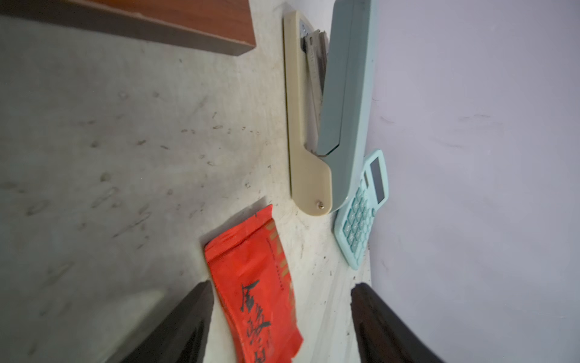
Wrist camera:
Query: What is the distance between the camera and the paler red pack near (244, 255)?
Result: 11.4 centimetres
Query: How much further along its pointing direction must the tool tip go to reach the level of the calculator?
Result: 15.8 centimetres
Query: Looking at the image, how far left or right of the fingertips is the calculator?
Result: 9.3 centimetres to the right
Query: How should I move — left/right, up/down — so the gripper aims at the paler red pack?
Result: 2.3 centimetres to the left; 0.1 centimetres up
